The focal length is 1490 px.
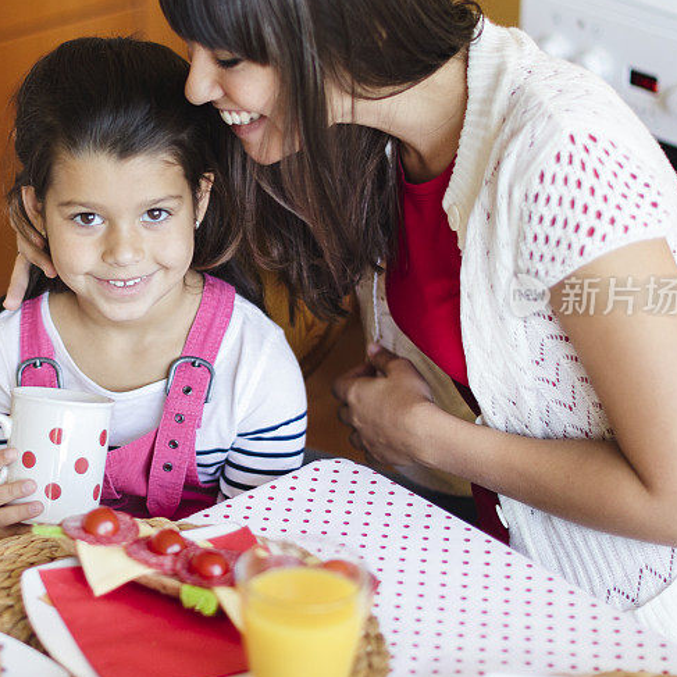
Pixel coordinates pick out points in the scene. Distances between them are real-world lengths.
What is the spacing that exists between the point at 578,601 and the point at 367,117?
494 mm

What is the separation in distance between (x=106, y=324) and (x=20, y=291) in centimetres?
10

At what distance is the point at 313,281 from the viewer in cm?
154

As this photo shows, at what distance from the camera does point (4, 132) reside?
87.1 inches

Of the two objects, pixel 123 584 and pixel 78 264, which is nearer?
pixel 123 584

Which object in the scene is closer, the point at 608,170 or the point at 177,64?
the point at 608,170

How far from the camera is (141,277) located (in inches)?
53.6

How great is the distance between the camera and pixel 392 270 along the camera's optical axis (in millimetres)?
1513

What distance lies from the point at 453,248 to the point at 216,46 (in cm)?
33

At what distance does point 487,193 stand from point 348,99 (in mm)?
147

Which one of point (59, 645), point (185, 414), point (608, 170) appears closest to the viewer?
point (59, 645)

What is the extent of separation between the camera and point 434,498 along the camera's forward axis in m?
1.60

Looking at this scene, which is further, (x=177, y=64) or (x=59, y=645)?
(x=177, y=64)

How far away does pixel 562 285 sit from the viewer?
48.2 inches

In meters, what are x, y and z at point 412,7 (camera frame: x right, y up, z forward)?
(0.06, 0.28, 1.25)

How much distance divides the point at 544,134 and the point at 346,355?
4.16ft

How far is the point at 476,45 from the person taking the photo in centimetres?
135

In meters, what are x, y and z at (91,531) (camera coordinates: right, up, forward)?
(-0.18, -0.14, 1.08)

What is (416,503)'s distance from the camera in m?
1.20

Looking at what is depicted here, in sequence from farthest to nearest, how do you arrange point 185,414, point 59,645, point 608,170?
point 185,414, point 608,170, point 59,645

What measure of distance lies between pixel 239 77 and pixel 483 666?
52 cm

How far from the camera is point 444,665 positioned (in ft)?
3.34

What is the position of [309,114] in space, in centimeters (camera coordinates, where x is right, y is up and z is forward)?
(-2, 19, 125)
